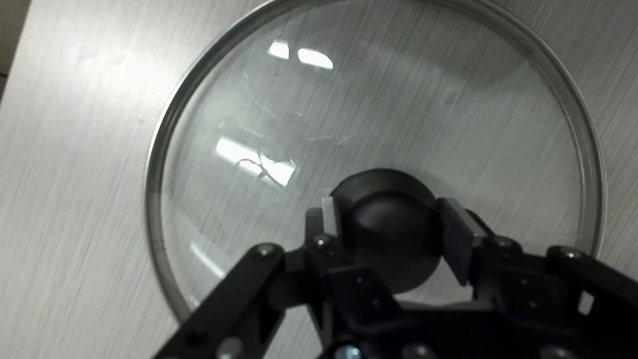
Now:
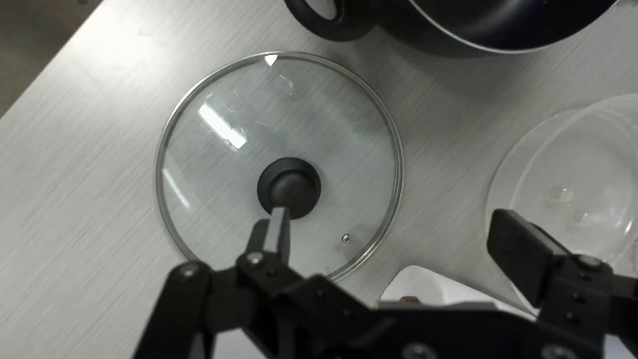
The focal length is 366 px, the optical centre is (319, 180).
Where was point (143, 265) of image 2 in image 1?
out of view
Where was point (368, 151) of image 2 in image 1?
[505, 114]
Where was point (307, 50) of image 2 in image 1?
out of view
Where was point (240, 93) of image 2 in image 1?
[250, 93]
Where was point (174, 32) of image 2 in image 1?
[126, 35]
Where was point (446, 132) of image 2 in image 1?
out of view
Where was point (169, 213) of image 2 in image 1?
hidden
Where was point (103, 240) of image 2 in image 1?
out of view
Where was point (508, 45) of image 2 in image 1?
out of view
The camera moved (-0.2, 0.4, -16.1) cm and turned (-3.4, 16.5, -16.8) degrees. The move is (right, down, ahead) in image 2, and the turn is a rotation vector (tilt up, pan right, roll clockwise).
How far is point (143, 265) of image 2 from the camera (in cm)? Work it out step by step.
Match in image 1: out of view, so can't triangulate
Depth ≈ 36.4 cm
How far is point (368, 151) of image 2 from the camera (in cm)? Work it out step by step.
Match in image 1: (505, 114)
Lens distortion: small
Corrected for the turn = (505, 114) rotated by (3.4, -16.5, 16.8) degrees = (401, 136)
Disparity in x = 401 − 368 = 33 px
Pixels from centre = 401 − 319 = 82 px
Depth = (focal length × move right − pixels from centre × move ahead) ÷ disparity = (366 × (-0.2) − 82 × (-16.1)) ÷ 33 = (-73.2 − (-1320.2)) ÷ 33 = 1247 ÷ 33 = 37.8 cm
